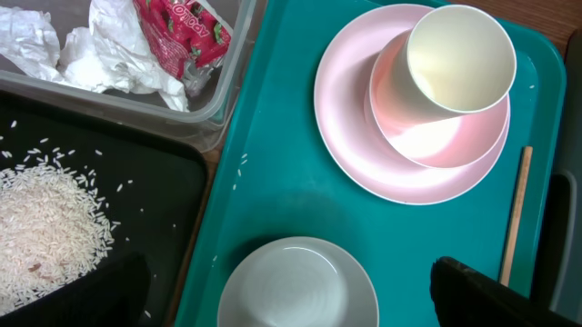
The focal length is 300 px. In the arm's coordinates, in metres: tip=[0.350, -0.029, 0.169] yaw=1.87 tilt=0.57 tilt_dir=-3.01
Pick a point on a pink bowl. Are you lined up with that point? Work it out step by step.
Pink bowl: at (427, 136)
Where the gripper would land: (270, 220)
Gap right in the image ≈ 0.147 m
Gap up in the image ≈ 0.080 m
Image right, in the arm's axes = (cos(yaw), sin(yaw)) = (cos(1.87), sin(1.87)) = (-0.295, 0.956)
Image up, in the arm's axes = (-sin(yaw), cos(yaw)) = (-0.956, -0.295)
Move = gap right · image right + gap up · image up = 0.147 · (-0.295, 0.956) + 0.080 · (-0.956, -0.295) = (-0.120, 0.117) m
Goal = tip + move = (0.350, -0.029) + (-0.120, 0.117) = (0.230, 0.088) m
Distance to move = √((-0.120)² + 0.117²) = 0.168 m
Lined up (within 0.02 m)? 0.168 ≥ 0.02, so no
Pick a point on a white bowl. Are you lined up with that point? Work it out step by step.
White bowl: at (298, 283)
Where the gripper would land: (270, 220)
Gap right in the image ≈ 0.026 m
Gap up in the image ≈ -0.054 m
Image right, in the arm's axes = (cos(yaw), sin(yaw)) = (cos(1.87), sin(1.87)) = (-0.295, 0.956)
Image up, in the arm's axes = (-sin(yaw), cos(yaw)) = (-0.956, -0.295)
Move = gap right · image right + gap up · image up = 0.026 · (-0.295, 0.956) + (-0.054) · (-0.956, -0.295) = (0.044, 0.041) m
Goal = tip + move = (0.350, -0.029) + (0.044, 0.041) = (0.394, 0.012) m
Distance to move = √(0.044² + 0.041²) = 0.060 m
Lined up (within 0.02 m)? 0.060 ≥ 0.02, so no
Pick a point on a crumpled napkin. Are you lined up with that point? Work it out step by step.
Crumpled napkin: at (118, 67)
Where the gripper would land: (270, 220)
Gap right in the image ≈ -0.116 m
Gap up in the image ≈ 0.115 m
Image right, in the arm's axes = (cos(yaw), sin(yaw)) = (cos(1.87), sin(1.87)) = (-0.295, 0.956)
Image up, in the arm's axes = (-sin(yaw), cos(yaw)) = (-0.956, -0.295)
Move = gap right · image right + gap up · image up = -0.116 · (-0.295, 0.956) + 0.115 · (-0.956, -0.295) = (-0.076, -0.145) m
Goal = tip + move = (0.350, -0.029) + (-0.076, -0.145) = (0.274, -0.174) m
Distance to move = √((-0.076)² + (-0.145)²) = 0.164 m
Lined up (within 0.02 m)? 0.164 ≥ 0.02, so no
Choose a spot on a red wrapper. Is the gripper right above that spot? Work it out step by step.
Red wrapper: at (176, 36)
Where the gripper would land: (270, 220)
Gap right in the image ≈ -0.073 m
Gap up in the image ≈ 0.137 m
Image right, in the arm's axes = (cos(yaw), sin(yaw)) = (cos(1.87), sin(1.87)) = (-0.295, 0.956)
Image up, in the arm's axes = (-sin(yaw), cos(yaw)) = (-0.956, -0.295)
Move = gap right · image right + gap up · image up = -0.073 · (-0.295, 0.956) + 0.137 · (-0.956, -0.295) = (-0.109, -0.110) m
Goal = tip + move = (0.350, -0.029) + (-0.109, -0.110) = (0.241, -0.139) m
Distance to move = √((-0.109)² + (-0.110)²) = 0.155 m
Lined up (within 0.02 m)? 0.155 ≥ 0.02, so no
